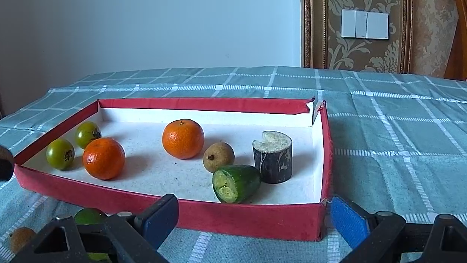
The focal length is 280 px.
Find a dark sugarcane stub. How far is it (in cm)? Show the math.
Pixel: (273, 156)
Edge pixels: (272, 130), (272, 183)
Size in pixels = 183 - 130 = 53 px
Real size ≈ 4.8 cm
Depth = focal length · real size / size in pixels = 280 · 4.8 / 53 = 25.4 cm
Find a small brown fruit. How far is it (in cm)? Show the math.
Pixel: (218, 156)
Edge pixels: (203, 163), (232, 149)
Size in pixels = √((232 - 203)² + (163 - 149)²) = 32 px
Real size ≈ 2.9 cm
Depth = focal length · real size / size in pixels = 280 · 2.9 / 32 = 25.4 cm
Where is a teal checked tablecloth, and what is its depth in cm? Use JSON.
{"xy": [427, 143], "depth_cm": 30.0}
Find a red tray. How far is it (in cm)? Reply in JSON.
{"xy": [190, 215], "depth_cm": 18.5}
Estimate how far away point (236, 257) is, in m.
0.174
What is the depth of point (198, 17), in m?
0.840
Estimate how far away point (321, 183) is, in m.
0.221
